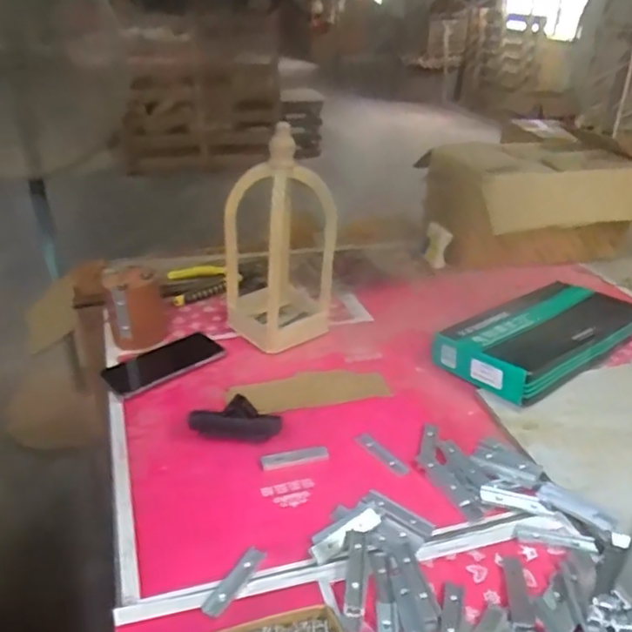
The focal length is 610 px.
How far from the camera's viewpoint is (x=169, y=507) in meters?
0.634

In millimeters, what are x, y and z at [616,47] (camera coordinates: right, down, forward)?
(705, -630, 1430)

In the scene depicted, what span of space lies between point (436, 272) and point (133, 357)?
590 mm

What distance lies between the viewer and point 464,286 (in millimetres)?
1085

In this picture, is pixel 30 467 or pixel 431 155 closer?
pixel 431 155

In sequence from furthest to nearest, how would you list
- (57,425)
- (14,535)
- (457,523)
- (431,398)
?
(57,425) > (14,535) > (431,398) > (457,523)

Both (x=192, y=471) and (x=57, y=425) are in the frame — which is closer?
(x=192, y=471)

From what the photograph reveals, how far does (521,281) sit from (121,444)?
77.0 centimetres

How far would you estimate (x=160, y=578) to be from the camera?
1.828 ft

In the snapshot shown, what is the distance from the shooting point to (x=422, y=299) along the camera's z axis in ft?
3.385

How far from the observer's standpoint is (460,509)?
0.648 metres

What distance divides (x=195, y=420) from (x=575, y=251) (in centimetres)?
83.4

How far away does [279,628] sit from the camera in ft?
1.546

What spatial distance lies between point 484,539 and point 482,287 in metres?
0.576

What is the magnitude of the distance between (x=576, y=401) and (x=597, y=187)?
0.455 metres

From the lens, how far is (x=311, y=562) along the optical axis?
1.898ft

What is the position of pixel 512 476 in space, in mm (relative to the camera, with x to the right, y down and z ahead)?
(219, 179, 679)

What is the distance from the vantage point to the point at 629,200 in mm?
1081

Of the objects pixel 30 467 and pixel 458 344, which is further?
pixel 30 467

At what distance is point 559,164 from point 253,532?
0.870 meters

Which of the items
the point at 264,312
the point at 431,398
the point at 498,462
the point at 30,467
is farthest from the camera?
the point at 30,467

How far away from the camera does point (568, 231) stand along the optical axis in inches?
43.97

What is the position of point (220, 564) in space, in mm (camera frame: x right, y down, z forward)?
(-89, 232, 570)
